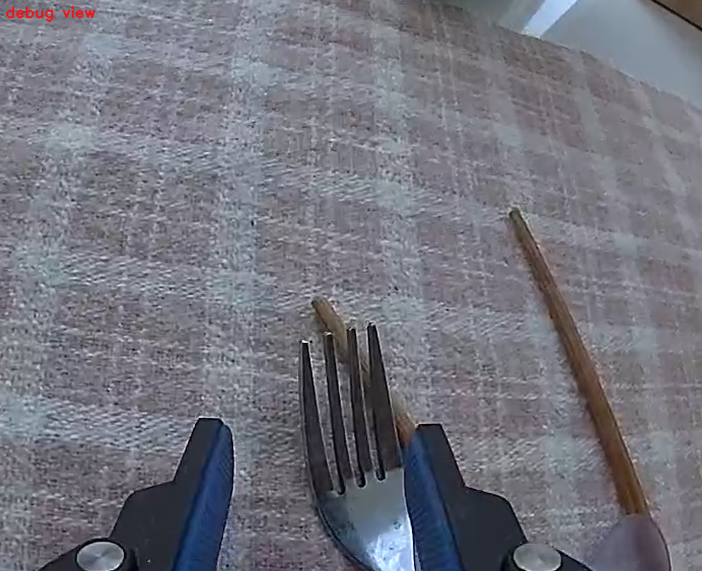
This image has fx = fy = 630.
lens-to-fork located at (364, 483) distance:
145 millimetres
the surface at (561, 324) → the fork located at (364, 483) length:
86 millimetres
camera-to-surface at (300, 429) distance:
146 millimetres
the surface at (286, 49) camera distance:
200 millimetres
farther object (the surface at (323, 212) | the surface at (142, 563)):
The surface at (323, 212)
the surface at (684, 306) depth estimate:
225 millimetres
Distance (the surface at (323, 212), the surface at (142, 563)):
118 millimetres
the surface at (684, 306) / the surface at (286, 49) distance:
180 millimetres
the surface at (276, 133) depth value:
181 millimetres
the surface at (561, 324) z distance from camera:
191 millimetres
